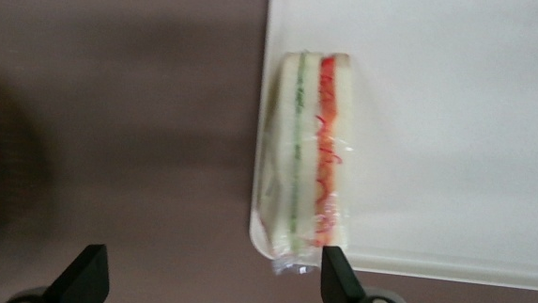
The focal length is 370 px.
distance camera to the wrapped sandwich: 0.247 meters
